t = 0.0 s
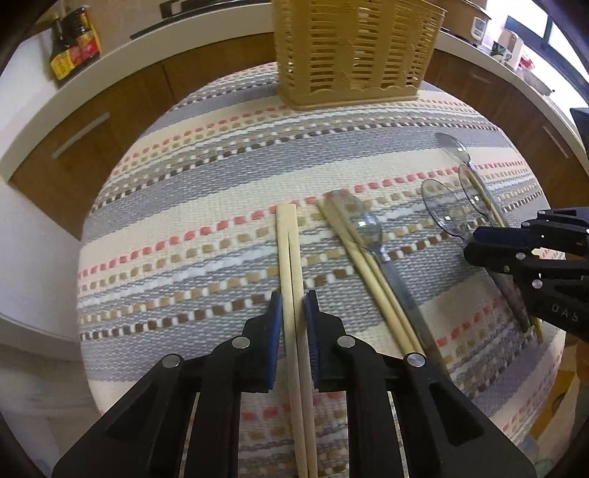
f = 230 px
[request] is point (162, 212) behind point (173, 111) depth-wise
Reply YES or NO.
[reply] NO.
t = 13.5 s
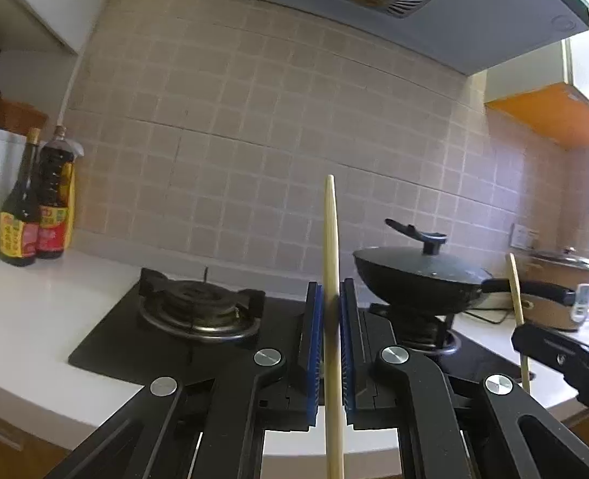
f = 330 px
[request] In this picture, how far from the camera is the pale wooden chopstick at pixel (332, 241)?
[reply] 15 cm.
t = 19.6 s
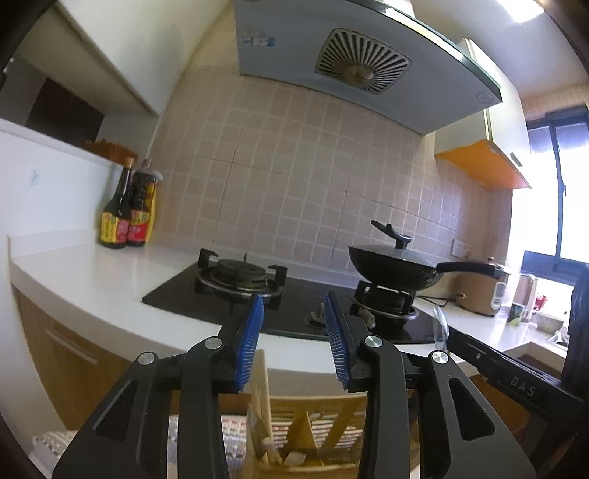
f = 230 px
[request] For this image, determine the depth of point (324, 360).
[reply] 28 cm.
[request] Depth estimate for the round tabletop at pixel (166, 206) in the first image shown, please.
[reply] 16 cm.
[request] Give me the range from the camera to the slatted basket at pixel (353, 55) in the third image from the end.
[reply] 15 cm.
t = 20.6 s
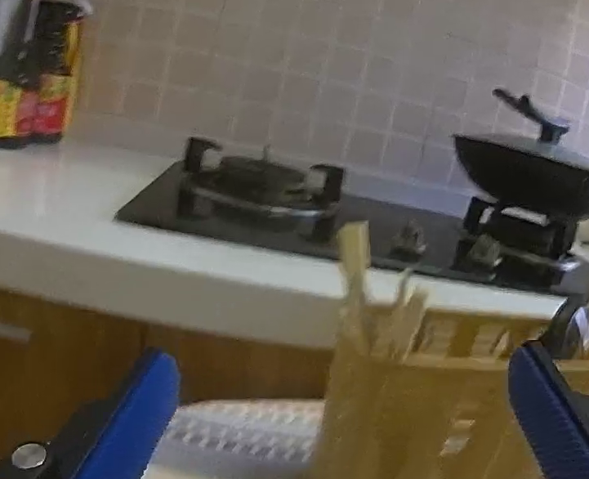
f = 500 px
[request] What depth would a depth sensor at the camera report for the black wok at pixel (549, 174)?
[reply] 62 cm.
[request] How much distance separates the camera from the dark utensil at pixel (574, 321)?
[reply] 26 cm.
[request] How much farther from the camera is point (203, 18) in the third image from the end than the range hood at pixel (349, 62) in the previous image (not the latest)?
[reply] 15 cm.
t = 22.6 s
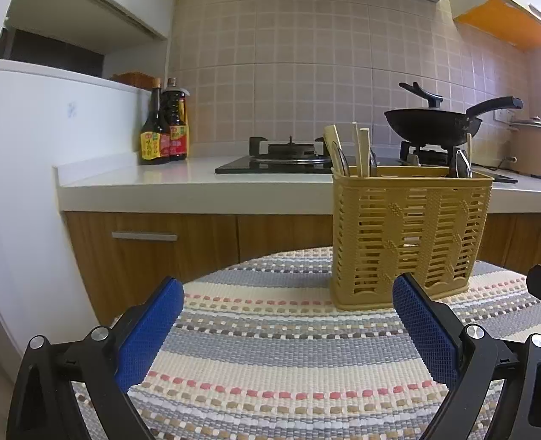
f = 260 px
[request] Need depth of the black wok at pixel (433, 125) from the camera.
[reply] 54 cm.
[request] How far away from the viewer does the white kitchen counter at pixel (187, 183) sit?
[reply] 39 cm.
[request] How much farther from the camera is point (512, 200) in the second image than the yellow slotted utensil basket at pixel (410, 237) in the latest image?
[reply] 75 cm.
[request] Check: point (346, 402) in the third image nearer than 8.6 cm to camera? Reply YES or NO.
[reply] NO.
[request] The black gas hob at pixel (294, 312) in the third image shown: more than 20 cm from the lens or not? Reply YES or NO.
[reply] YES.
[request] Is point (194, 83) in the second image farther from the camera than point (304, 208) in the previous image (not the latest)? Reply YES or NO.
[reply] YES.
